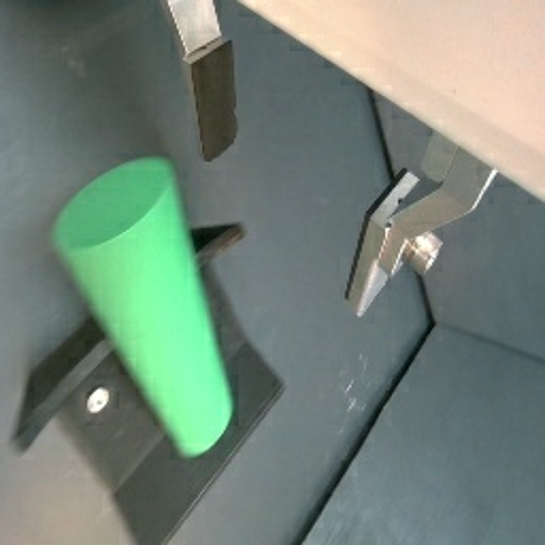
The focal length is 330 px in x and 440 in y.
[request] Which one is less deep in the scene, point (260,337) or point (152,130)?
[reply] Point (152,130).
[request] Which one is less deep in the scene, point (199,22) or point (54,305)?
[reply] Point (199,22).
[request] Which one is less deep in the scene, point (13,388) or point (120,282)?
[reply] Point (120,282).
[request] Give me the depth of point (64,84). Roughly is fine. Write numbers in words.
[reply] Nineteen centimetres.
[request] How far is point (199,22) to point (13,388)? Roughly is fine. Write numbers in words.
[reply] Eighteen centimetres.
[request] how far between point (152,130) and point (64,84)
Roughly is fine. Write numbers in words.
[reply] Five centimetres.
